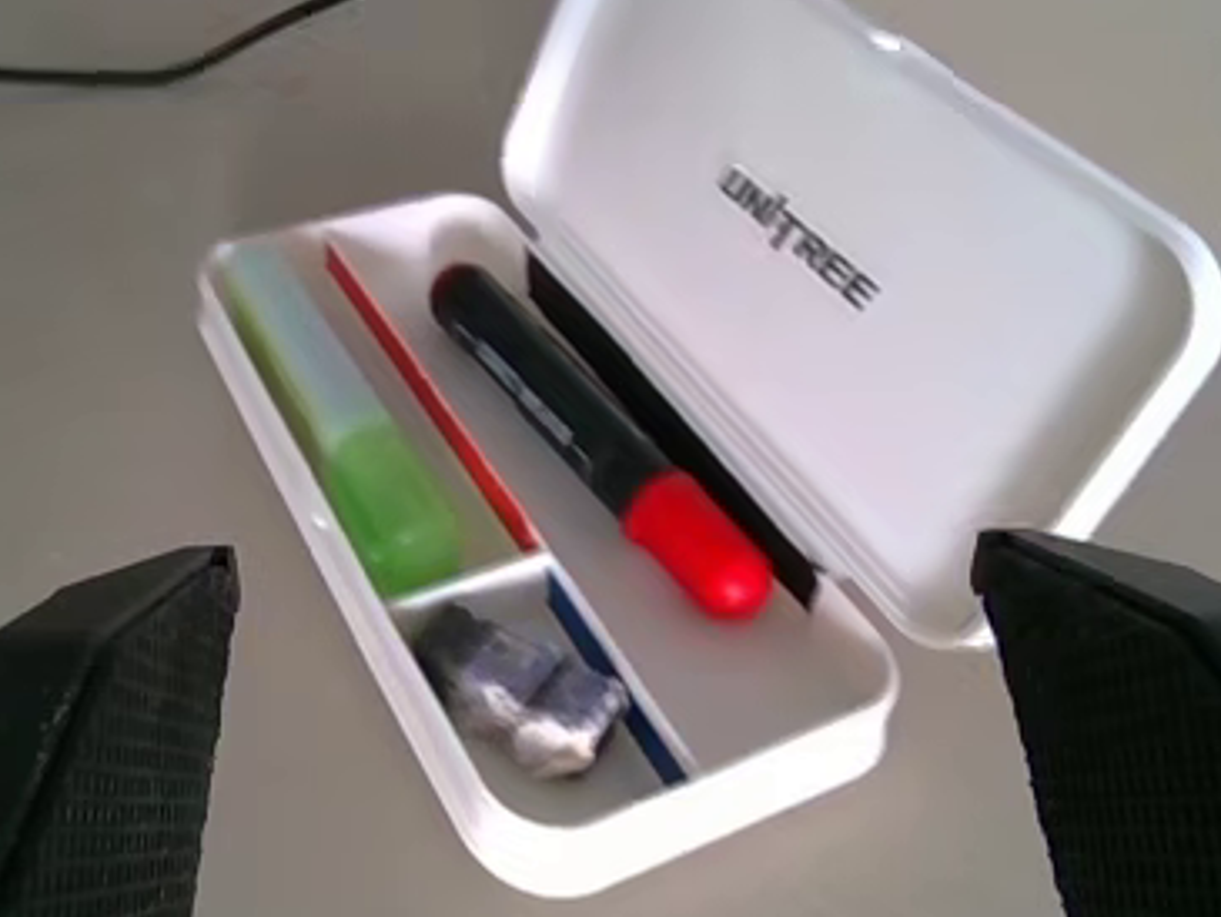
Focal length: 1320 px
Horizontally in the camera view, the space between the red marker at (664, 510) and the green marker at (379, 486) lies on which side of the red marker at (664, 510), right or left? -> left
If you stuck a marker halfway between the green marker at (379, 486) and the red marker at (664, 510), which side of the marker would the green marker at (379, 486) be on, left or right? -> left
